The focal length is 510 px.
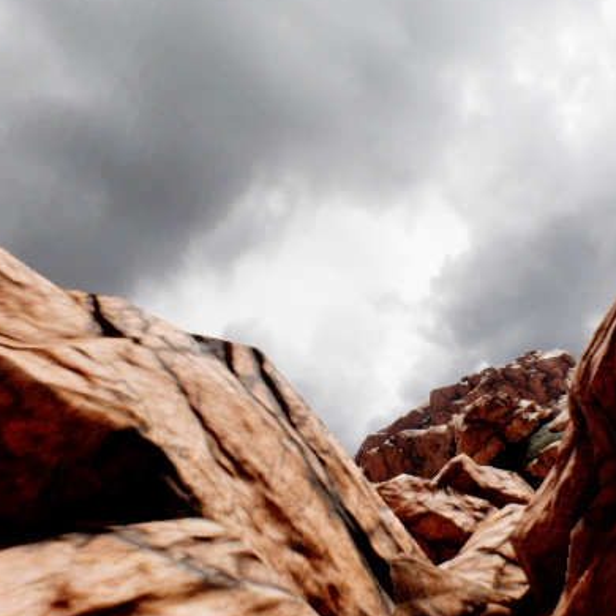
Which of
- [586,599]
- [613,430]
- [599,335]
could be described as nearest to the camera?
[586,599]

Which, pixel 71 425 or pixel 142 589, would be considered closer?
pixel 142 589

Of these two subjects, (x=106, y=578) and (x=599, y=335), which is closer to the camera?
(x=106, y=578)

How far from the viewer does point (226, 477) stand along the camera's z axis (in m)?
11.4

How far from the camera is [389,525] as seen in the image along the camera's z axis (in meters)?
17.1

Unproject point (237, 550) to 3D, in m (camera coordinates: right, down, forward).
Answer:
(-1.08, 3.87, 7.89)

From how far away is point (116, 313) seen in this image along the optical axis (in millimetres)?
15403

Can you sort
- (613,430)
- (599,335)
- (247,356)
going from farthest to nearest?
(247,356) → (599,335) → (613,430)

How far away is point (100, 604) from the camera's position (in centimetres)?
629

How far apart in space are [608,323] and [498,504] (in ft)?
81.0

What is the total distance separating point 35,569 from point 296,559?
20.5ft

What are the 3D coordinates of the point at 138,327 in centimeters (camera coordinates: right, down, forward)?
(-467, 68, 1515)

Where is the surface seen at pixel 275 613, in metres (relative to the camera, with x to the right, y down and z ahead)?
(-0.41, 4.02, 6.38)

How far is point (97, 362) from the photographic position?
1096cm

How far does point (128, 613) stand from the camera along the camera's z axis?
6.17 metres

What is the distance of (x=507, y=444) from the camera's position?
64196 millimetres

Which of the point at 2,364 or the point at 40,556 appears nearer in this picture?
the point at 40,556

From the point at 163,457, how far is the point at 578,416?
10936mm

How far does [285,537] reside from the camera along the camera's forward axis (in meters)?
11.8

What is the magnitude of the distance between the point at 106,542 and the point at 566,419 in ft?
185

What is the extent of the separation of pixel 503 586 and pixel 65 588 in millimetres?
15666

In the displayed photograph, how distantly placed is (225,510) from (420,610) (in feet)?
22.6

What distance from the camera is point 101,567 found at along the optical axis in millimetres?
7055
